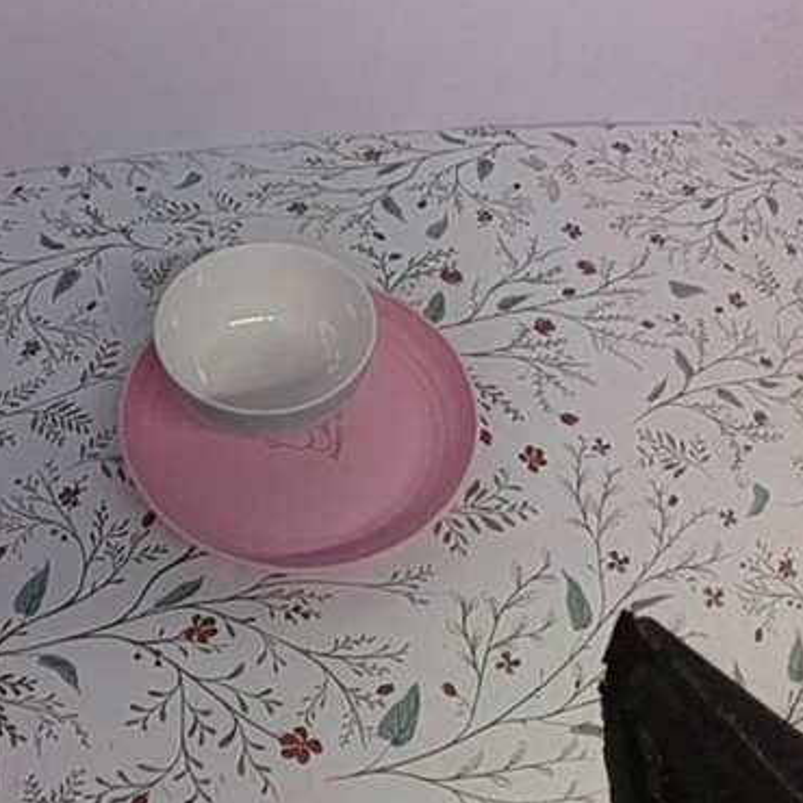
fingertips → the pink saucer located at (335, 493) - 30cm
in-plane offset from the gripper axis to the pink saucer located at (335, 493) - right by 2cm, down by 18cm
